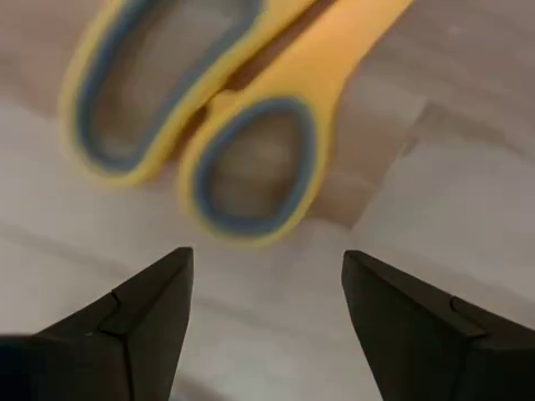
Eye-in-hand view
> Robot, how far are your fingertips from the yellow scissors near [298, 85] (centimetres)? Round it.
approximately 5 cm
